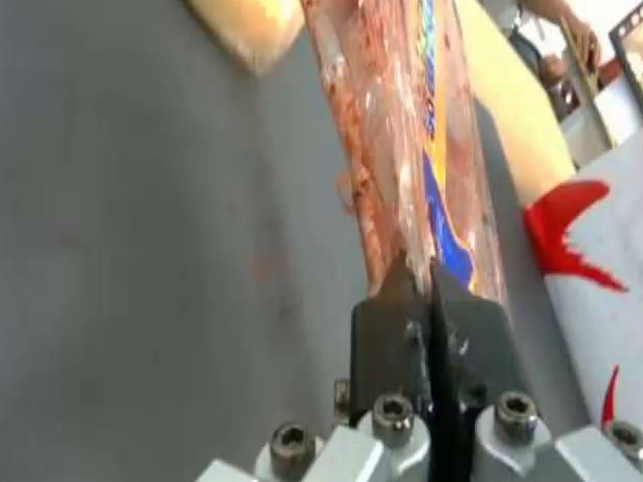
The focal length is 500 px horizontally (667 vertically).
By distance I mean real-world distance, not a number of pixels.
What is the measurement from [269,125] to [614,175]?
12.77 inches

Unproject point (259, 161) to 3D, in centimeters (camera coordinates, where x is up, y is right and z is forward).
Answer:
(2.9, -2.9, 25.2)

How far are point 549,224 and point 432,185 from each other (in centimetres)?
38.3

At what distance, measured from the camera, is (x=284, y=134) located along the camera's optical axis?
0.275m

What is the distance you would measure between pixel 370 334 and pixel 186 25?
0.188 metres

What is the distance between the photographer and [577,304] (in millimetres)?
428

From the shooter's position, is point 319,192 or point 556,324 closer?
point 319,192

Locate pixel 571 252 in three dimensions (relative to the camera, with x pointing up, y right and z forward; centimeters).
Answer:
(-0.7, 23.4, 44.7)

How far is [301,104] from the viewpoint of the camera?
0.300 meters

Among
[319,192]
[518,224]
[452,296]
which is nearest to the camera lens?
[452,296]

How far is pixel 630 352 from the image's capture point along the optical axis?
0.373 metres

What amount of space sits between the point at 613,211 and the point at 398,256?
1.205ft

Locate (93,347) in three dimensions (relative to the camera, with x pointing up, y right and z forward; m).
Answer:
(-0.025, -0.070, 0.161)

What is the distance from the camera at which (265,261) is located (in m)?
0.226

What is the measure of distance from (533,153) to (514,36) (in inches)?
55.66

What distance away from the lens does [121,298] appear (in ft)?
0.571

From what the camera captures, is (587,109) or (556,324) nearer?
(556,324)

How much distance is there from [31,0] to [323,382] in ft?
0.516

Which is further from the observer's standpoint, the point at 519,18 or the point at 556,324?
the point at 519,18

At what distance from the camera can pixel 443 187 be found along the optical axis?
0.158 metres

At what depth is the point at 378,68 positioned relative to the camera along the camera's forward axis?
0.139m

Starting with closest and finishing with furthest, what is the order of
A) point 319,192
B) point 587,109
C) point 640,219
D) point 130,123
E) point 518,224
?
point 130,123, point 319,192, point 640,219, point 518,224, point 587,109

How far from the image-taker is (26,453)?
13.8 centimetres
